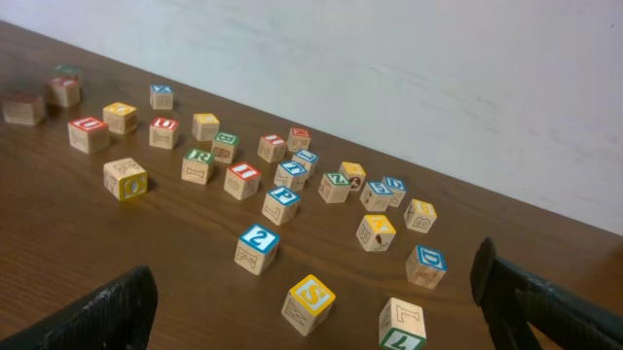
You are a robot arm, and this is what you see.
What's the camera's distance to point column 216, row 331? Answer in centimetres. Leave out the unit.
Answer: 24.3
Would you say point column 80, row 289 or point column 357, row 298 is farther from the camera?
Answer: point column 357, row 298
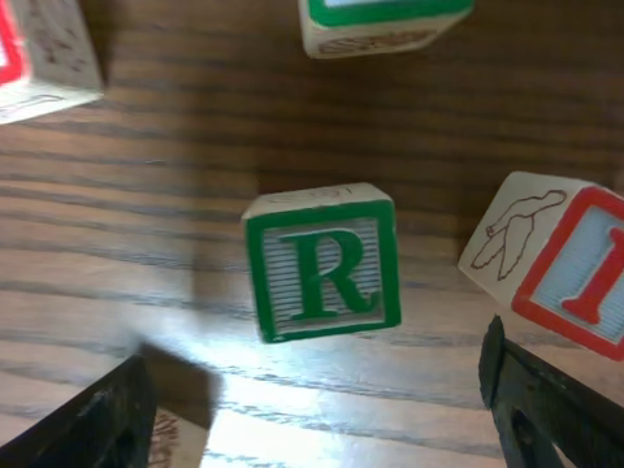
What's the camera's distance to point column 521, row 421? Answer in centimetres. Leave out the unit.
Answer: 8.0
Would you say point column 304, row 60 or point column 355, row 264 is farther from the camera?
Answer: point column 304, row 60
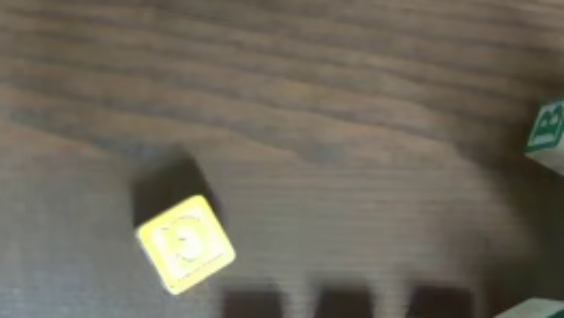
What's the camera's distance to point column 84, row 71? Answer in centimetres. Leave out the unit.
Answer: 30.5
